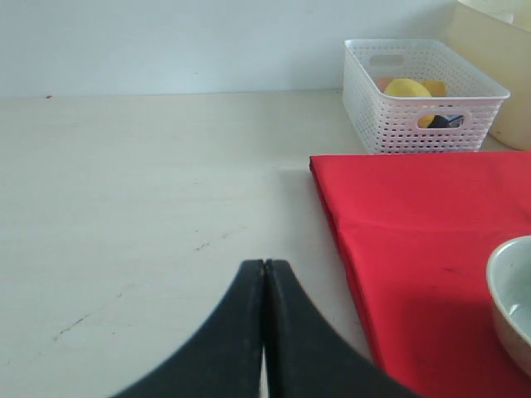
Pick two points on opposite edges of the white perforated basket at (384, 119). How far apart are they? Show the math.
True size ≈ 22.6 cm
Edge pixels: (343, 96), (508, 96)
Size in the image = 508 − 343 = 165 px
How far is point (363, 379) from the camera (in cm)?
6.3
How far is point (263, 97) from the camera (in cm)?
66.7
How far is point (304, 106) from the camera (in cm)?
63.9
